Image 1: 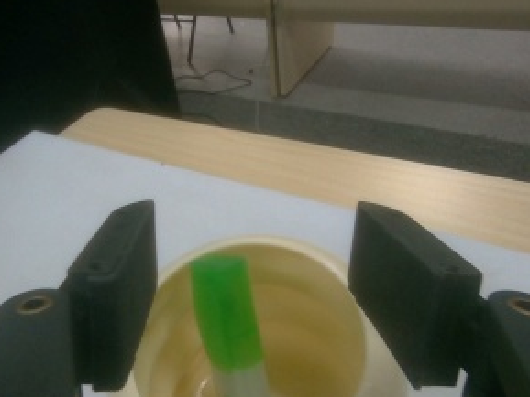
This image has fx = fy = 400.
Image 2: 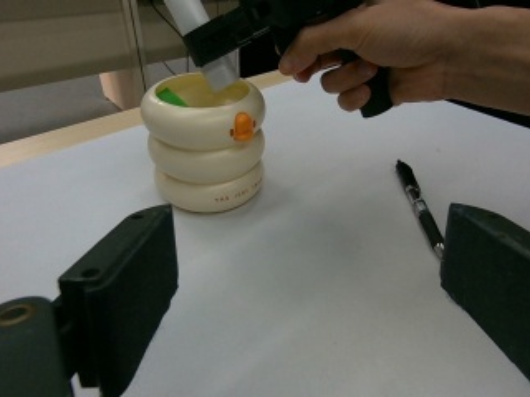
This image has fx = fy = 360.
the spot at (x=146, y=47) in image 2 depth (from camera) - 68.2 inches
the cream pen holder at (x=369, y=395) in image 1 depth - 4.7 inches
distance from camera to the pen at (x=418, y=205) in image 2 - 13.1 inches
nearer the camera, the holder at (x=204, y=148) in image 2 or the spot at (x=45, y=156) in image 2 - the holder at (x=204, y=148) in image 2
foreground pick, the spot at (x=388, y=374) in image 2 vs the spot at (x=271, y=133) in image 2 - the spot at (x=388, y=374) in image 2
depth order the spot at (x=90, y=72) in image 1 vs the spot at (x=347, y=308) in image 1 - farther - the spot at (x=90, y=72) in image 1
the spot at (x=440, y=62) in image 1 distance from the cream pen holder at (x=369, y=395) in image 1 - 80.2 inches
